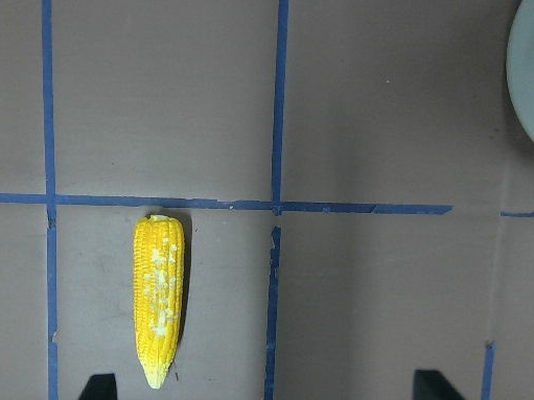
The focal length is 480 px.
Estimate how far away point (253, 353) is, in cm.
53.4
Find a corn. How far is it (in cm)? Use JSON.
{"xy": [159, 234], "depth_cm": 47.4}
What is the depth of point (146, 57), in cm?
49.5
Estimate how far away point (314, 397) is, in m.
0.539
